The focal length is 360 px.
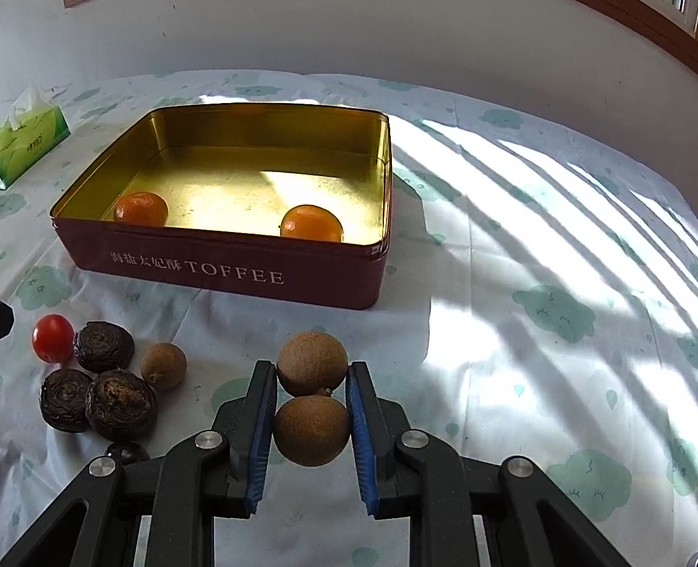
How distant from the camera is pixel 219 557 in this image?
117 mm

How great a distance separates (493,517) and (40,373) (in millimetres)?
249

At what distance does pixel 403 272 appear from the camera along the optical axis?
0.234 m

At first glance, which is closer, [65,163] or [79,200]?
[79,200]

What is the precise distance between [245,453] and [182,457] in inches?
0.57

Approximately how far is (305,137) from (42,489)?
0.344 m

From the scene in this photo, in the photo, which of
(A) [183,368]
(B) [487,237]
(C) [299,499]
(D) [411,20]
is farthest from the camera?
(D) [411,20]

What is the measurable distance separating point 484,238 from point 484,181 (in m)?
0.085

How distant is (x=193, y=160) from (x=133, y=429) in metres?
0.263

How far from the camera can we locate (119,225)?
176 millimetres

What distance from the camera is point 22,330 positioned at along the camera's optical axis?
0.172 metres

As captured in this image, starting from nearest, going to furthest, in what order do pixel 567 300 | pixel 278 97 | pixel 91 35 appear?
pixel 567 300
pixel 278 97
pixel 91 35

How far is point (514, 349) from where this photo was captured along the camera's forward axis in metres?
0.201

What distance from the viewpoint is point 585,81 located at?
462mm

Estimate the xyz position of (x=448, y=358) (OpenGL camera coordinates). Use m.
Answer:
(0.057, -0.043, -0.194)

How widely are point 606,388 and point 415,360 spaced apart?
13.9 centimetres

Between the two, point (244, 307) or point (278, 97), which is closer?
point (244, 307)

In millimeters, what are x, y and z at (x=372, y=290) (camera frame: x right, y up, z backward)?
(13, -4, -203)

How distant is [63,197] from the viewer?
19.3cm

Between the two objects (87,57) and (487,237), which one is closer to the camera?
(487,237)

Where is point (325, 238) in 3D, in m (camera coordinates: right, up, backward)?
(-0.014, 0.027, -0.214)

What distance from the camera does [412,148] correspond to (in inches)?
13.55

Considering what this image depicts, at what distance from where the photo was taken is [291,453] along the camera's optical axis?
3.82 inches
